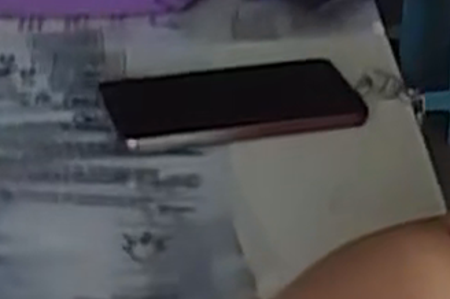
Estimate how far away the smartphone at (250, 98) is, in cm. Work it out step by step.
Edge pixels: (108, 117), (358, 91)
Real span across the line of sight ≈ 16.2 cm
Apparent span = √((358 − 108)² + (117 − 91)²) = 251 px
Focal length ≈ 1000 px
Depth = focal length × real span / apparent span = 1000 × 16.2 / 251 = 64.5 cm
